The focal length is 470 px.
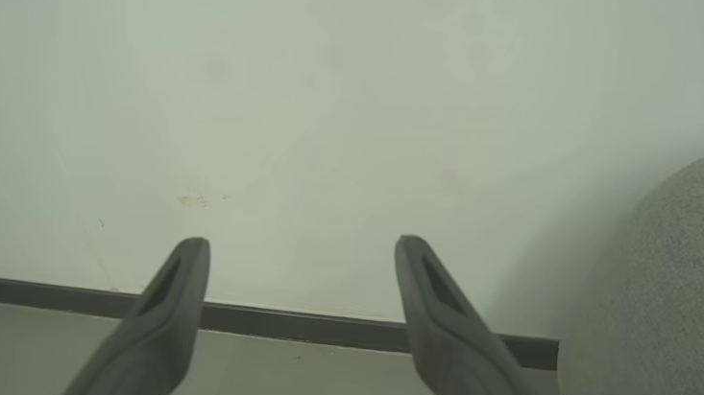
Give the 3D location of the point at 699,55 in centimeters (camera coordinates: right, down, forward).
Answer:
(23.8, -9.7, 33.6)

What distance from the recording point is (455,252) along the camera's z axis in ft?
1.537

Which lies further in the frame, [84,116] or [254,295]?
[254,295]

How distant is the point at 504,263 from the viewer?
46.7 cm

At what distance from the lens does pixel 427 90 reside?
0.384 m

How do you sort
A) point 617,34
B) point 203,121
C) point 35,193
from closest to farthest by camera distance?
point 617,34
point 203,121
point 35,193

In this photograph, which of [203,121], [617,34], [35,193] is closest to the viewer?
[617,34]

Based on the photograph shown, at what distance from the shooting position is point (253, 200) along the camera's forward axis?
47.5 centimetres

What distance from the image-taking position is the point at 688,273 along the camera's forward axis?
0.257m

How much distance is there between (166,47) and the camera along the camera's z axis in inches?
15.73

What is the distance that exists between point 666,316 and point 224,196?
1.252ft

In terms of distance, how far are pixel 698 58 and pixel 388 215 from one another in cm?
26.1

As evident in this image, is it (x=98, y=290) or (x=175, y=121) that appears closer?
(x=175, y=121)

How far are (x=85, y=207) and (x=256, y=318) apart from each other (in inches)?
9.50

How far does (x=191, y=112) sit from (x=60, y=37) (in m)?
0.132

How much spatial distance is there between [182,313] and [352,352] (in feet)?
1.655

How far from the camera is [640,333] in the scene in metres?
0.281

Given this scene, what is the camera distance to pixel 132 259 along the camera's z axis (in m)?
0.556

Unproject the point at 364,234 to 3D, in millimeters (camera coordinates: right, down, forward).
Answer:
(13, 38, 475)

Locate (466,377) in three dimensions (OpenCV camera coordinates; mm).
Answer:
(19, 29, 74)

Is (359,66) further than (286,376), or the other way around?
(286,376)

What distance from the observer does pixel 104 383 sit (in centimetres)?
6.7

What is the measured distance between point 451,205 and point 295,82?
0.589 ft
